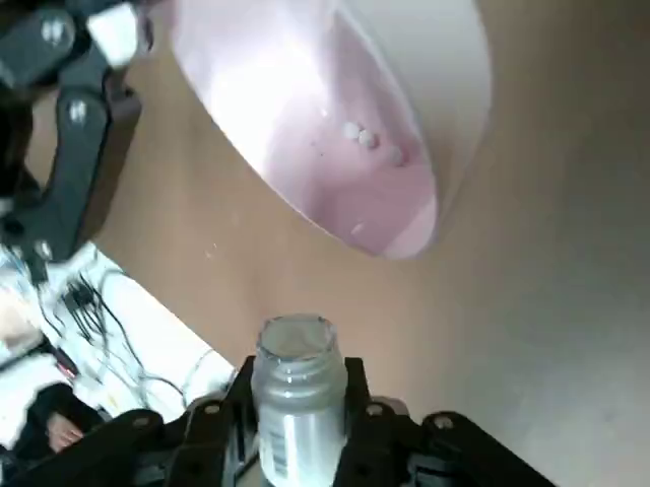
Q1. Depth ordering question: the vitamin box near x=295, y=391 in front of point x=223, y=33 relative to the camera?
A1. Yes

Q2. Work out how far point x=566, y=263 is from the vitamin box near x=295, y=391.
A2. About 224 mm

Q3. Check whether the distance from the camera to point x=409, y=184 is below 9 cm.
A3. No

